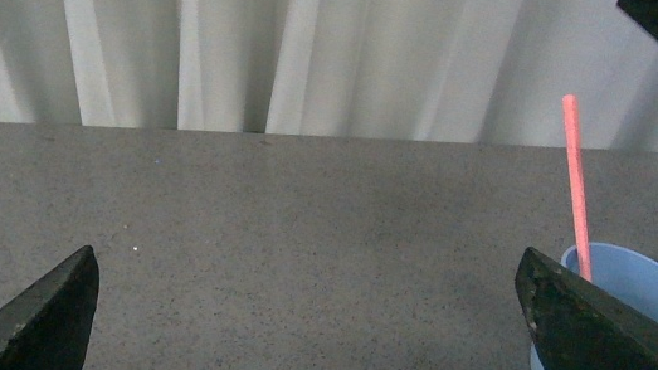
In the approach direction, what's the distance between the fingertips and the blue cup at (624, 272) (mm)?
Close to 184 mm.
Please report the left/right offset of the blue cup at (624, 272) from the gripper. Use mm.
It comes to 249 mm right.
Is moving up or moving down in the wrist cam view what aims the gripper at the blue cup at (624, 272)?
Shift down.
